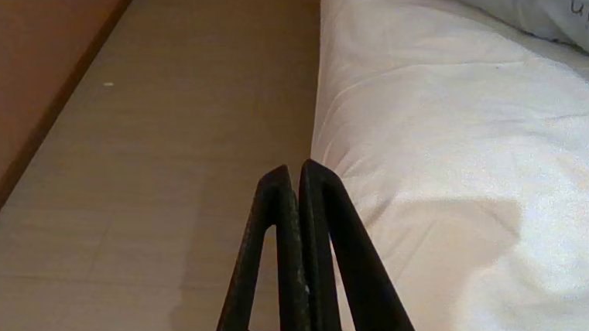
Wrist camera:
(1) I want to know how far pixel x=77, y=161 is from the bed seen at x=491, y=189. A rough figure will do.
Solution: 105 centimetres.
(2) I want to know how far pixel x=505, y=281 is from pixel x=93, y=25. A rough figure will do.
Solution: 147 centimetres.
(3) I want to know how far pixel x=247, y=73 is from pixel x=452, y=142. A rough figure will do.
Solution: 112 centimetres.
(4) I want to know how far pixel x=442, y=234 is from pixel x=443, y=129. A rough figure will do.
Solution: 9 centimetres.
